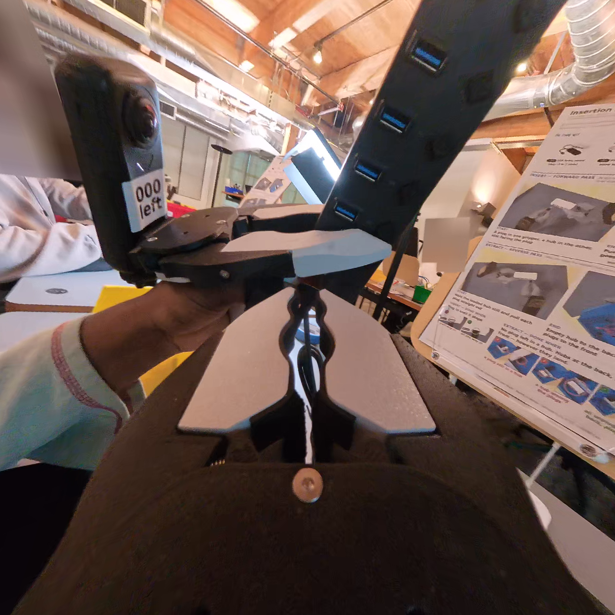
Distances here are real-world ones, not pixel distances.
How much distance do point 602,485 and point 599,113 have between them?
7.549 feet

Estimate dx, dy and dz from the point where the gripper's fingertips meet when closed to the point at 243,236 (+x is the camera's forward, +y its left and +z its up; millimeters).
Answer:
(7, 37, 33)

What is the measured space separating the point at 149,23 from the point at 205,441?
497.2cm

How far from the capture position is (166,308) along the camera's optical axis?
0.538ft

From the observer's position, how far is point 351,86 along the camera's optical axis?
3.89 metres

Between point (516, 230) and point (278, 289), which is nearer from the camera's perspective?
point (278, 289)

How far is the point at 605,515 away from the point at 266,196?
2.43 meters

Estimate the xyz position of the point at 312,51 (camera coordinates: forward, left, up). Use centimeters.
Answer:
(389.8, -8.0, 387.4)

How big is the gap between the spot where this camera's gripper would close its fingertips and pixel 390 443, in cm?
9.4

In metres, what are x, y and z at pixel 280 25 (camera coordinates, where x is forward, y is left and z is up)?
(3.162, 0.332, 3.460)

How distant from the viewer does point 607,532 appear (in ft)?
4.28

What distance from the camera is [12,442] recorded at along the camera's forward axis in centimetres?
17.3

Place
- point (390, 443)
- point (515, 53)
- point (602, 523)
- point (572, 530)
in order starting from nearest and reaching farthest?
point (390, 443), point (515, 53), point (572, 530), point (602, 523)

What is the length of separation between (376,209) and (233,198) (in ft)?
16.79

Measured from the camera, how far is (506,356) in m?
0.37

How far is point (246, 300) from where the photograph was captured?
0.497 feet

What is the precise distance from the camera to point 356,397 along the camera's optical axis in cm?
7.2

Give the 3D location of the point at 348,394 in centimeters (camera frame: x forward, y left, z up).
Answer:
(7.3, -1.2, -2.5)

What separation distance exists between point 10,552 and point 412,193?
1.190 ft

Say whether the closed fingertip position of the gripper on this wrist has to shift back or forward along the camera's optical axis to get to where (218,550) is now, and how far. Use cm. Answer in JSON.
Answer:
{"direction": "back", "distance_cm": 10.3}

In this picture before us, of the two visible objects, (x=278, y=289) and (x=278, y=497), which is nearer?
(x=278, y=497)

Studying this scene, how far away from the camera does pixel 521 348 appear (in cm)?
35.7

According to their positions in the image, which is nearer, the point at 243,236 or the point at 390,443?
the point at 390,443

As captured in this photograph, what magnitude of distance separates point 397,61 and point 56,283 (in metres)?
0.78

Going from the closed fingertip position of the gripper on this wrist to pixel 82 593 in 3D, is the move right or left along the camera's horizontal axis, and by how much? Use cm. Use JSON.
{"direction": "left", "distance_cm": 3.2}

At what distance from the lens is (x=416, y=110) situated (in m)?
0.11

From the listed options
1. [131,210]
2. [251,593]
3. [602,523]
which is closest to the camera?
[251,593]
